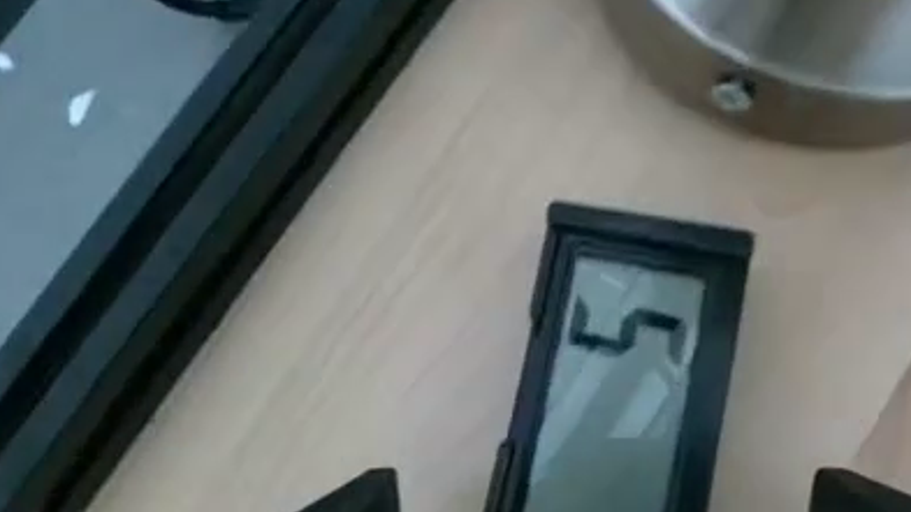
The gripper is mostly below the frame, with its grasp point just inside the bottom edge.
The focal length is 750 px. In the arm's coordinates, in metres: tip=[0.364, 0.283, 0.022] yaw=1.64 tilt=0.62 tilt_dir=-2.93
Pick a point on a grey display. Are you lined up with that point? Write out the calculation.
Grey display: pixel (613, 408)
Going straight down, the gripper lands at: (603, 500)
Error right in the image ≈ 0.002 m
Error up in the image ≈ 0.016 m
Image right, in the arm's axes = (cos(yaw), sin(yaw)) = (cos(1.64), sin(1.64)) = (-0.069, 0.998)
Image up, in the arm's axes = (-sin(yaw), cos(yaw)) = (-0.998, -0.069)
Move = error right × image right + error up × image up = 0.002 × (-0.069, 0.998) + 0.016 × (-0.998, -0.069) = (-0.016, 0.001) m
New position = tip + move = (0.364, 0.283) + (-0.016, 0.001) = (0.348, 0.284) m
Distance to move = √((-0.016)² + 0.001²) = 0.016 m
Lined up (within 0.02 m)? 0.016 < 0.02, so yes
